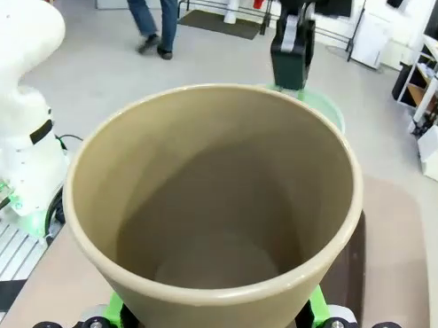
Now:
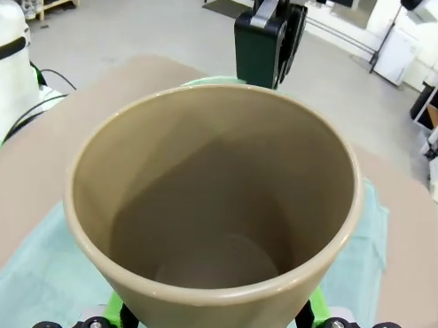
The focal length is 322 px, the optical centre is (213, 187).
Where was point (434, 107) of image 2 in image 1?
[415, 85]
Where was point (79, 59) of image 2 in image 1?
[69, 97]
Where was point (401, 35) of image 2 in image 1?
[372, 19]
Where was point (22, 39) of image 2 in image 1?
[49, 121]
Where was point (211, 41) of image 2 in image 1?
[191, 57]
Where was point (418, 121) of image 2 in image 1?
[400, 100]
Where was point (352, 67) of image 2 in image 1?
[329, 58]
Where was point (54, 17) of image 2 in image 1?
hidden
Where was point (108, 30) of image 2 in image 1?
[91, 63]
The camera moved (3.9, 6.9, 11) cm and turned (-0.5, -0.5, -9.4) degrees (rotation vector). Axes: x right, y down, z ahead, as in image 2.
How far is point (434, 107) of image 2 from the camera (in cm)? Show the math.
Match in image 1: (415, 85)
Lens distortion: too large to triangulate
Depth ≈ 238.7 cm
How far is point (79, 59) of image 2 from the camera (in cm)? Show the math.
Match in image 1: (69, 97)
Lens distortion: too large to triangulate
Depth ≈ 203.0 cm
